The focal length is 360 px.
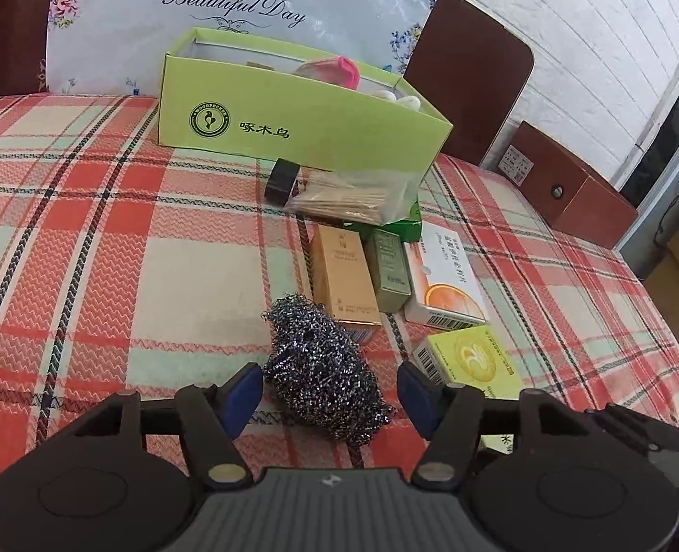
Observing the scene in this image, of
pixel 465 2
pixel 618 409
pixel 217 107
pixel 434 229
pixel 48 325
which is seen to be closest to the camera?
pixel 48 325

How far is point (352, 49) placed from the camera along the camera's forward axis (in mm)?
392

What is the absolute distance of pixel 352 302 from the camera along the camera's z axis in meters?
0.204

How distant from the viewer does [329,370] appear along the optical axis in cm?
14.9

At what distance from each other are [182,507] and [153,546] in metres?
0.010

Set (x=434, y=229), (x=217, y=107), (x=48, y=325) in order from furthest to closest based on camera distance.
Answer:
(x=434, y=229), (x=217, y=107), (x=48, y=325)

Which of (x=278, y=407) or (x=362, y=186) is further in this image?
(x=362, y=186)

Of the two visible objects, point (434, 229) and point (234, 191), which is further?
point (434, 229)

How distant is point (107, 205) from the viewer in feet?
0.702

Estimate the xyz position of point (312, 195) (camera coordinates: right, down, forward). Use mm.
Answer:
(-21, -63, 272)

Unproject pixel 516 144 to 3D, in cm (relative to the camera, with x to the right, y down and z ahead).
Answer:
(32.0, -23.7, 55.5)

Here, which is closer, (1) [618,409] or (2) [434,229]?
(1) [618,409]

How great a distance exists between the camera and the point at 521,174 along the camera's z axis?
54.8cm

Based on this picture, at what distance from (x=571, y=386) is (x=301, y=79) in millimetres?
363

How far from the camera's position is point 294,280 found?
231 mm

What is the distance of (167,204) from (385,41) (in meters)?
0.352

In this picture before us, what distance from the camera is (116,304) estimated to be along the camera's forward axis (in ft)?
0.561

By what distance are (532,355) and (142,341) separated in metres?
0.298

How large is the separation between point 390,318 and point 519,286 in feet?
0.617

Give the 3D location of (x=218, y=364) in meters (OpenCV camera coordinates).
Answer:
(-0.062, 0.046, 0.172)

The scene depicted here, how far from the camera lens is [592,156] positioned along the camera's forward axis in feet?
2.137

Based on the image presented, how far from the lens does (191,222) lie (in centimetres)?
23.4

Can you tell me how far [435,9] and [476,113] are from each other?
188 mm
